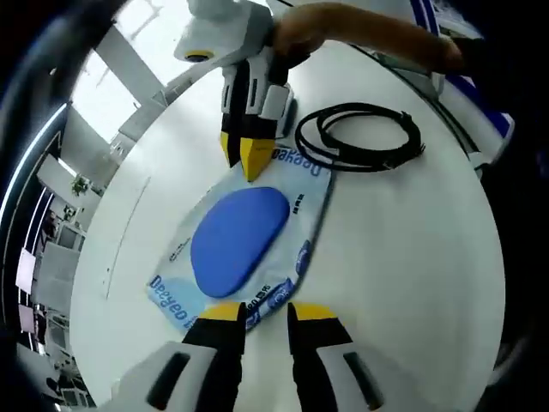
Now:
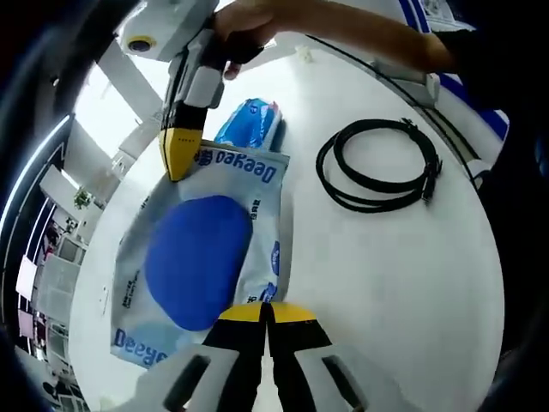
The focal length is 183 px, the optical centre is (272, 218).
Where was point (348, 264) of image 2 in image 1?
[361, 230]
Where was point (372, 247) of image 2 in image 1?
[384, 214]
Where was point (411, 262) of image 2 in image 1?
[421, 230]
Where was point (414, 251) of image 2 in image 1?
[424, 221]
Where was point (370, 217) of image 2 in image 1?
[380, 187]
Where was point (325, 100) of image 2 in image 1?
[330, 83]
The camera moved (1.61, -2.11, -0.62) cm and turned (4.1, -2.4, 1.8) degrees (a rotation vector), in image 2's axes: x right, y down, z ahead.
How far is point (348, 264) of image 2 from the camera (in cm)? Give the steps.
Same point in image 1: (361, 230)
Lens distortion: too large to triangulate
Estimated depth: about 13.8 cm
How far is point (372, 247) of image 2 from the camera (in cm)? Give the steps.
Same point in image 1: (384, 214)
Lens distortion: too large to triangulate
Estimated depth: about 13.5 cm
